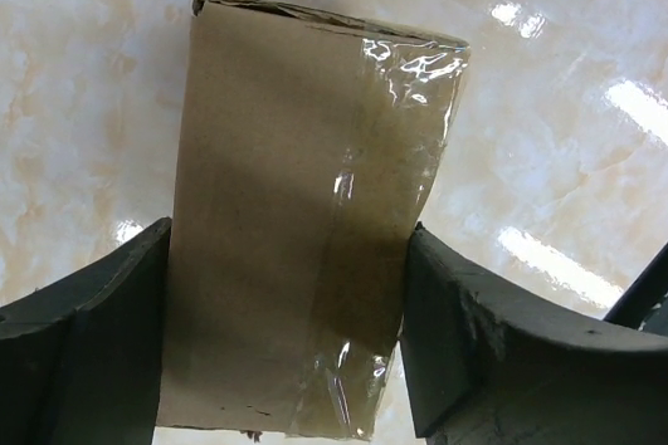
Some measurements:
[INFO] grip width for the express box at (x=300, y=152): 5.7 cm.
